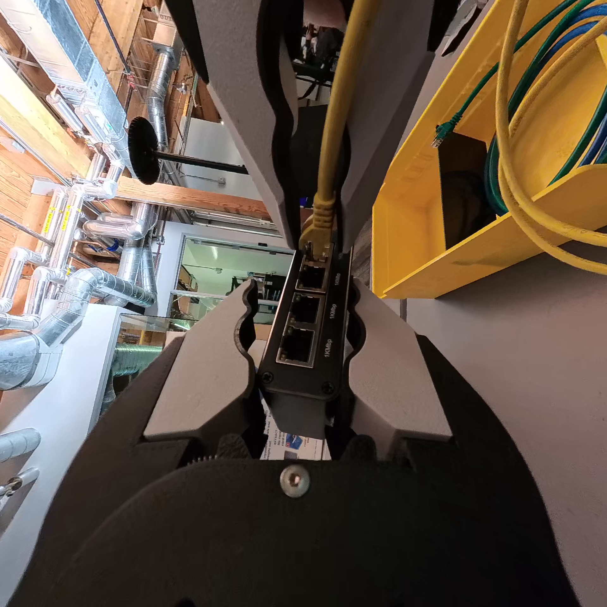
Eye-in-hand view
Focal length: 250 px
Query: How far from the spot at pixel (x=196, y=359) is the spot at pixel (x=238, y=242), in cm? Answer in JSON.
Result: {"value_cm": 443.9}
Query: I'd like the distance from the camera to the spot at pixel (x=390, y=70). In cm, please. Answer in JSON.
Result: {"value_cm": 7.1}
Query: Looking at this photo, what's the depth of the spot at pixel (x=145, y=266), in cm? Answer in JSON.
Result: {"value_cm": 341.2}
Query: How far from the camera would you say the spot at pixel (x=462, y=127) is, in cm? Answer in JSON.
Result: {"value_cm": 33.2}
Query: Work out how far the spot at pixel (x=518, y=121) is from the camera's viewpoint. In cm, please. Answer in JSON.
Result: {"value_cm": 27.3}
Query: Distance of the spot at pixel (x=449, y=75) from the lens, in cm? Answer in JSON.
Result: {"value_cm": 28.8}
